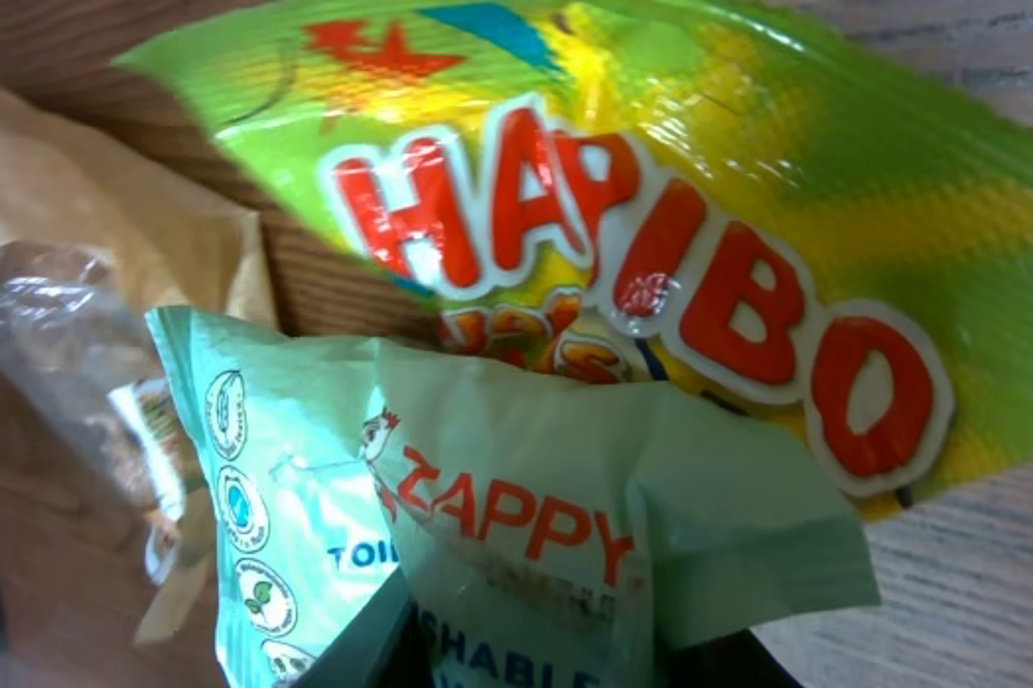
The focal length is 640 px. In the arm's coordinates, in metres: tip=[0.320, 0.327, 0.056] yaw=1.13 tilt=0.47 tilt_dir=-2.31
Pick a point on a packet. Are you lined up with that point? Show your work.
Packet: at (576, 552)
Spot straight below the gripper: (545, 586)
Error right in the image ≈ 0.012 m
Error up in the image ≈ 0.020 m
Image right, in the arm's axes = (cos(yaw), sin(yaw)) = (cos(1.13), sin(1.13)) = (0.427, 0.904)
Image up, in the arm's axes = (-sin(yaw), cos(yaw)) = (-0.904, 0.427)
Move = error right * image right + error up * image up = 0.012 * (0.427, 0.904) + 0.020 * (-0.904, 0.427) = (-0.013, 0.019) m
New position = tip + move = (0.320, 0.327) + (-0.013, 0.019) = (0.307, 0.346) m
Distance to move = sqrt((-0.013)^2 + 0.019^2) = 0.023 m
Lined up (within 0.02 m)? 0.023 >= 0.02, so no
